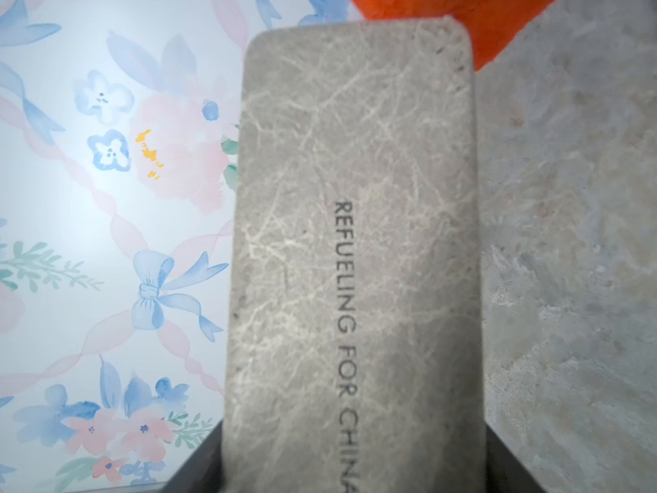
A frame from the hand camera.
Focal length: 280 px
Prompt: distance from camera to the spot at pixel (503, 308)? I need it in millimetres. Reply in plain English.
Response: I'd say 276mm.

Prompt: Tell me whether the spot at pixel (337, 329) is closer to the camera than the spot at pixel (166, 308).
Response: Yes

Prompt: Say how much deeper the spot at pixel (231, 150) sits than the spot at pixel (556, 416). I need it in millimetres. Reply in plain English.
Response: Close to 326mm.

